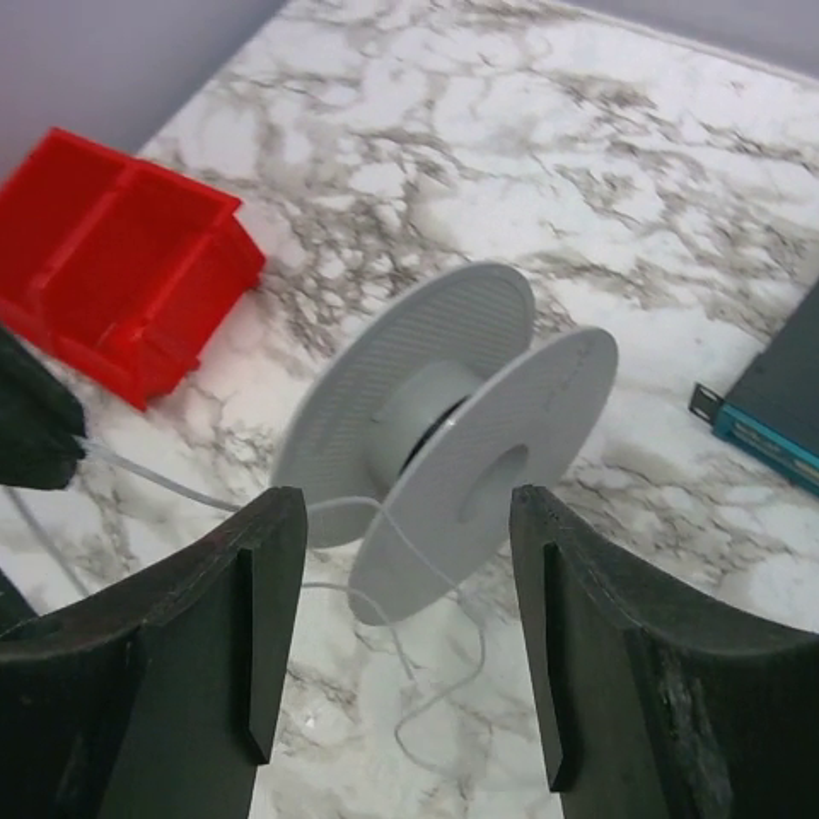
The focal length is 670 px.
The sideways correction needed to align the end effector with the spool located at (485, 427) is 2.9 cm to the right.
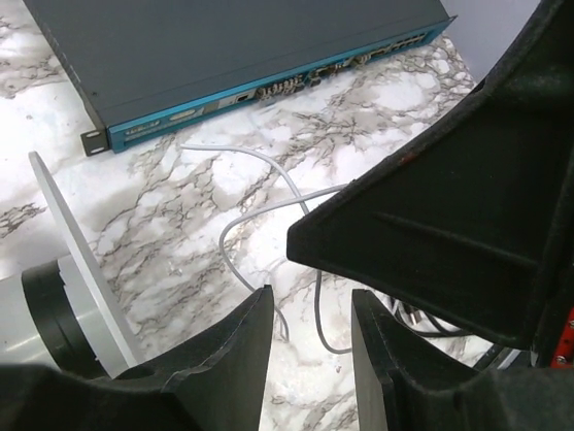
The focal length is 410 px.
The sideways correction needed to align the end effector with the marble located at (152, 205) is 16.0 cm to the left.
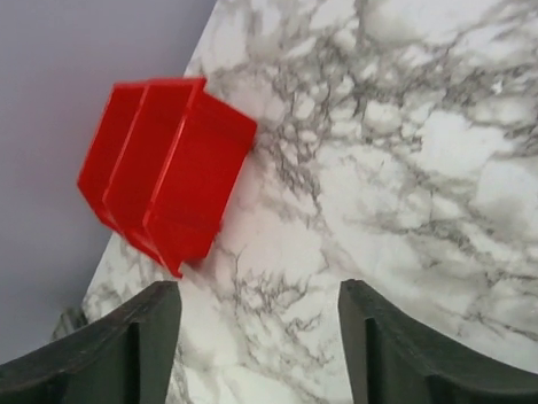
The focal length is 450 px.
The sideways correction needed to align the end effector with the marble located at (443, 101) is 11.7 cm to the right.
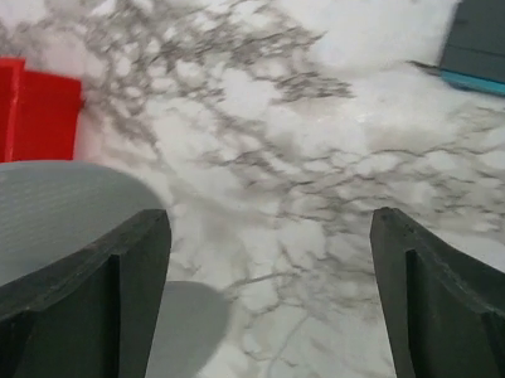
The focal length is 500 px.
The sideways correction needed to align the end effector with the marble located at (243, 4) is 3.3 cm to the left.
